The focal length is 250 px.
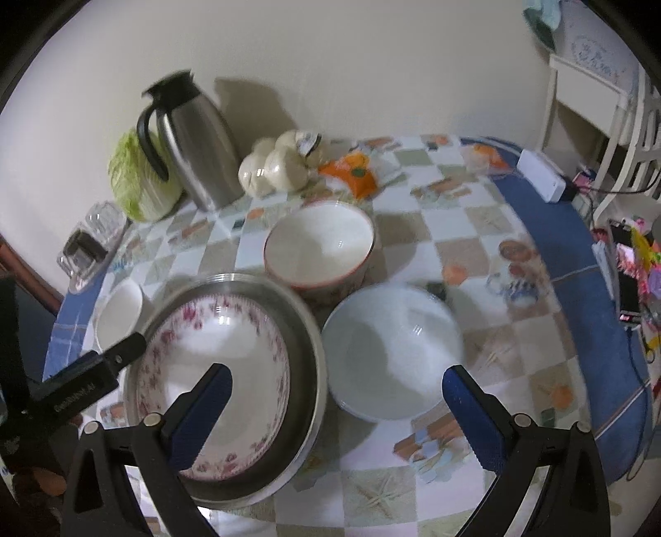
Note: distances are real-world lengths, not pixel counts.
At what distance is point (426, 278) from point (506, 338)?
115 mm

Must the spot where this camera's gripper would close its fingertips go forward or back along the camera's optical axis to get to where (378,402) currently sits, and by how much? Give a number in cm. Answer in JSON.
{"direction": "forward", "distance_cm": 6.4}

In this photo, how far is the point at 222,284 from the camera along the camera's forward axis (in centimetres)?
25.1

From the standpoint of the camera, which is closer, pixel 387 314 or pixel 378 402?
pixel 378 402

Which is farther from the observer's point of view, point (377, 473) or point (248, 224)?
point (248, 224)

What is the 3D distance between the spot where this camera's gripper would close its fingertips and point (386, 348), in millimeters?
110

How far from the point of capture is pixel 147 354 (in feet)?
0.71

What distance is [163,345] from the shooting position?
0.756 feet

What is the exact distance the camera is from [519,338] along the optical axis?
0.713 feet

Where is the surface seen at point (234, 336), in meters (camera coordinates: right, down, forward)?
(-0.102, 0.047, 0.243)

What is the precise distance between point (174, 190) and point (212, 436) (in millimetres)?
481

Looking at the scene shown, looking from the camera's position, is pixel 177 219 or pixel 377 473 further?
pixel 177 219

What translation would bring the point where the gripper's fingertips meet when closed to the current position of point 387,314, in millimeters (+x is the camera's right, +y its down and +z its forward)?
(47, -15, 97)

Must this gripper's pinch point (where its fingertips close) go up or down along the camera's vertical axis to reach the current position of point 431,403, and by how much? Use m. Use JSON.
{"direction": "down", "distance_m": 0.046}

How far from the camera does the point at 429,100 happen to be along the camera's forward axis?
1.243 feet

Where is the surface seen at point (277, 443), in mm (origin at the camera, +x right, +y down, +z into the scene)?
(-42, 111, 158)

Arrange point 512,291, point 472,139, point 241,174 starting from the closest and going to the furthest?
1. point 512,291
2. point 241,174
3. point 472,139

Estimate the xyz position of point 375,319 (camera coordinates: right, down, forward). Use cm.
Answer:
(3.7, 2.6, 22.8)

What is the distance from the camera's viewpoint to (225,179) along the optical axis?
391 mm

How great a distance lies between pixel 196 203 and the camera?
41.9 cm

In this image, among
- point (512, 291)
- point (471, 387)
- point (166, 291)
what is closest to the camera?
point (471, 387)

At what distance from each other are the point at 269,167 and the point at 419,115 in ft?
1.08

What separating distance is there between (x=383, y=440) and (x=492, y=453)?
0.16 m

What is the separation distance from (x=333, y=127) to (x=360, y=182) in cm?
20.6

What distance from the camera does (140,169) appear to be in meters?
0.33

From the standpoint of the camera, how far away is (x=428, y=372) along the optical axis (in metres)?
0.21

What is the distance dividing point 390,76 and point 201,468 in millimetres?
631
